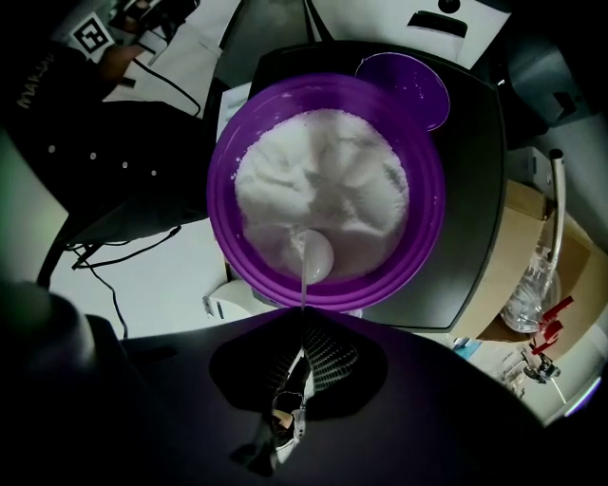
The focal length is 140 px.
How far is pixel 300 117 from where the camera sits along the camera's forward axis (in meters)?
0.097

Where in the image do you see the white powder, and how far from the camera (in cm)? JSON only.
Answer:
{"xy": [324, 186], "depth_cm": 12.0}

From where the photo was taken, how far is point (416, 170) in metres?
0.083

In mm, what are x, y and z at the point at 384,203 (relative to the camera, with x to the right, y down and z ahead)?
(65, -28, 106)

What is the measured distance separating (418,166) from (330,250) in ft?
0.313

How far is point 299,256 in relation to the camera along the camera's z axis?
13.3cm

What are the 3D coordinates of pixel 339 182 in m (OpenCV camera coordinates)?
(0.030, -0.047, 0.115)

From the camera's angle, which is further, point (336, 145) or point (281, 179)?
point (281, 179)

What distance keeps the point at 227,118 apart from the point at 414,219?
0.455 m

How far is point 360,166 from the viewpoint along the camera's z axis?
10.5 centimetres

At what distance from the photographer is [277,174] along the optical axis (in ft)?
0.402

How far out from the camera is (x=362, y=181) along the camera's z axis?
0.108 metres

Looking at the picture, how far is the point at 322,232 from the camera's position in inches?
5.04

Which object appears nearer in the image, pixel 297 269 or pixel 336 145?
pixel 336 145

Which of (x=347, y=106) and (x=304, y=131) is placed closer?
(x=347, y=106)

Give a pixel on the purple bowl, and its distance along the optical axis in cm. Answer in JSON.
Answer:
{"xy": [427, 219], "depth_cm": 8.3}

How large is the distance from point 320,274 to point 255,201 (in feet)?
0.299

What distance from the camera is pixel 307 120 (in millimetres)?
98

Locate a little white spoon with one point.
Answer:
(313, 253)

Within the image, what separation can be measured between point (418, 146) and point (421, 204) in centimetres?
4.1
